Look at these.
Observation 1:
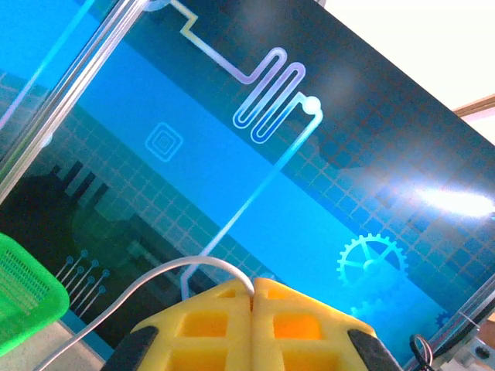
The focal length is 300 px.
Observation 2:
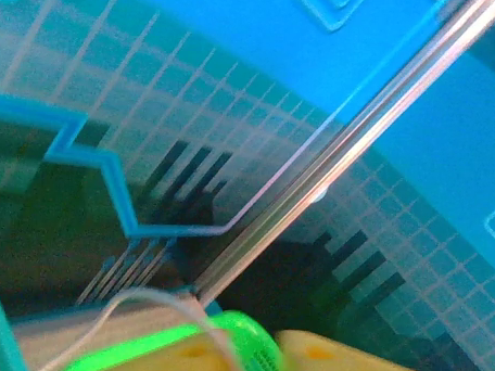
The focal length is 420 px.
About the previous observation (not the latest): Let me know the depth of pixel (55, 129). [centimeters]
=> About 73.4 cm
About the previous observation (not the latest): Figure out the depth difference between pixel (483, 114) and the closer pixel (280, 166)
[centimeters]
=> About 152.9 cm
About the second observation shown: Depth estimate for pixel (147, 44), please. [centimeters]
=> About 33.8 cm
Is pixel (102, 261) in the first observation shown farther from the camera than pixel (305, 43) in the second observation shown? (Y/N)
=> Y
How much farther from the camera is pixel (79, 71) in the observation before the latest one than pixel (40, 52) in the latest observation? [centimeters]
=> 40.1 cm
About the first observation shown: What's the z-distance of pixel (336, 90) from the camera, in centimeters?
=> About 65.8 cm
